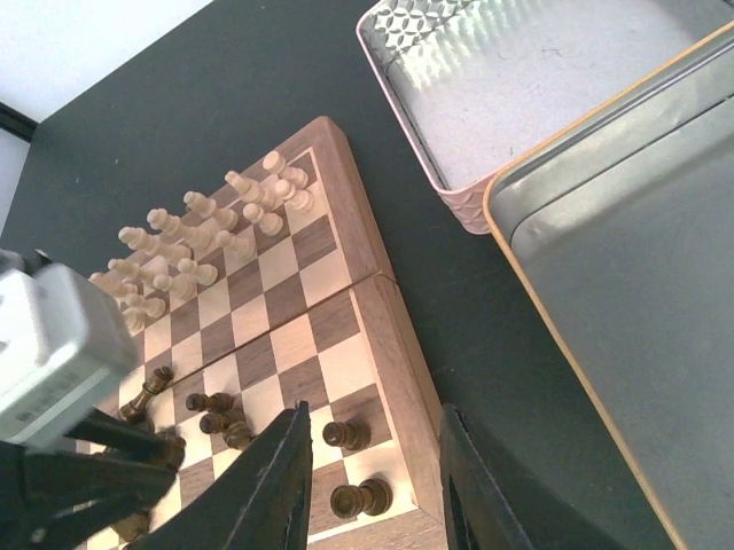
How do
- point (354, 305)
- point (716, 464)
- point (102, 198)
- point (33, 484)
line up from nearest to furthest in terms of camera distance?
point (33, 484) < point (716, 464) < point (354, 305) < point (102, 198)

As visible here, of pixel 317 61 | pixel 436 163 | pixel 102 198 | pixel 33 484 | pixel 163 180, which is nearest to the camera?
pixel 33 484

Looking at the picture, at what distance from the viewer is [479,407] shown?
0.230 m

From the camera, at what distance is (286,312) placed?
0.285 m

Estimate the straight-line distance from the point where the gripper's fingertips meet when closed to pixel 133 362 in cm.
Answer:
8.4

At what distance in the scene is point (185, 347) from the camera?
0.324 metres

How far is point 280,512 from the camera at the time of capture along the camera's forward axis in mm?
70

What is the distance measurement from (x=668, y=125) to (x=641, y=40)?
0.066 metres

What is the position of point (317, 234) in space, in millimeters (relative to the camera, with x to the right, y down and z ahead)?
(-30, -27, 294)

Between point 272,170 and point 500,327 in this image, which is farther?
point 272,170

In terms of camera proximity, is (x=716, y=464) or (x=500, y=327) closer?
(x=716, y=464)

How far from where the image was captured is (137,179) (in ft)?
1.633

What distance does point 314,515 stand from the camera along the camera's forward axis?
0.231 meters

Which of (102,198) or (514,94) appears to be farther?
(102,198)

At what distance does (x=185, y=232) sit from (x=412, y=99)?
19.3cm

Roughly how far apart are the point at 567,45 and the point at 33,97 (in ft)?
2.743

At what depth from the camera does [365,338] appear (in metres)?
0.249

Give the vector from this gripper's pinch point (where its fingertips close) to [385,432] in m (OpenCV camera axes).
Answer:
(0.009, 0.045, 0.130)

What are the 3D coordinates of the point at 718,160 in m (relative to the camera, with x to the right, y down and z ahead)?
(0.167, -0.054, 0.209)

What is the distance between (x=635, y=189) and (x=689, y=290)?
0.056 metres

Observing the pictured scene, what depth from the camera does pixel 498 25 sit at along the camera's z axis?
11.90 inches

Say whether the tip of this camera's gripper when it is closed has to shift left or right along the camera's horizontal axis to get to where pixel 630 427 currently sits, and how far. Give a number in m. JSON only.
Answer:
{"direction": "right", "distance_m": 0.113}

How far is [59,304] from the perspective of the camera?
0.128m

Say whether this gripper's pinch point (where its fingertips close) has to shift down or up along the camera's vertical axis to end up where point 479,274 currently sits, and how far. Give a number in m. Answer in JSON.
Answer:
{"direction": "up", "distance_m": 0.034}

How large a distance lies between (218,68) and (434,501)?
476mm

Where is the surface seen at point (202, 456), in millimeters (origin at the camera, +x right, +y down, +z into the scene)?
(-101, 114, 282)

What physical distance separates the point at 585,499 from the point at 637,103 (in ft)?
0.576
